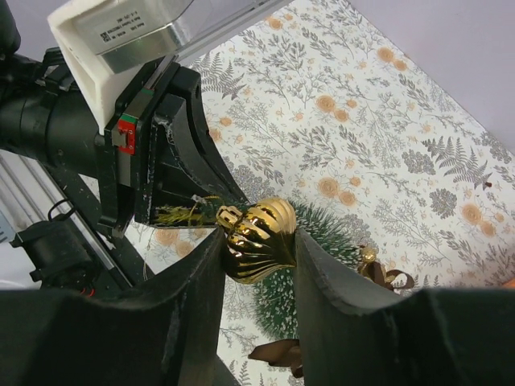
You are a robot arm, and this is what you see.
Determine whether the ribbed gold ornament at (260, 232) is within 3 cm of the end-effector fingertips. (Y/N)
Y
